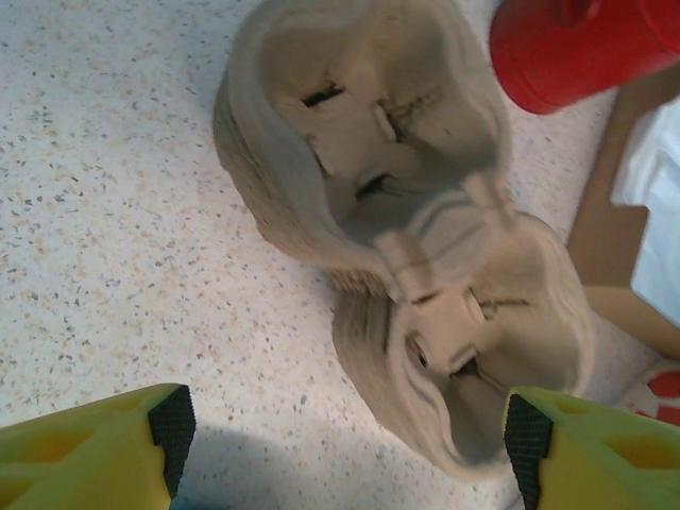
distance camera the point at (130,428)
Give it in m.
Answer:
It's about 0.070m away.
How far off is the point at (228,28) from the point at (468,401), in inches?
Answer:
Looks like 9.2in.
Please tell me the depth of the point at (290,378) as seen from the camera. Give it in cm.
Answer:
It's 23.5cm away.
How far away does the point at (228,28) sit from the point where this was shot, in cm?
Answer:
The camera is 22.5cm from the point at (228,28).
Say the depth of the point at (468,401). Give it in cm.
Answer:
It's roughly 20.4cm from the lens.
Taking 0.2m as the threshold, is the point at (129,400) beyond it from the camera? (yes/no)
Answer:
no
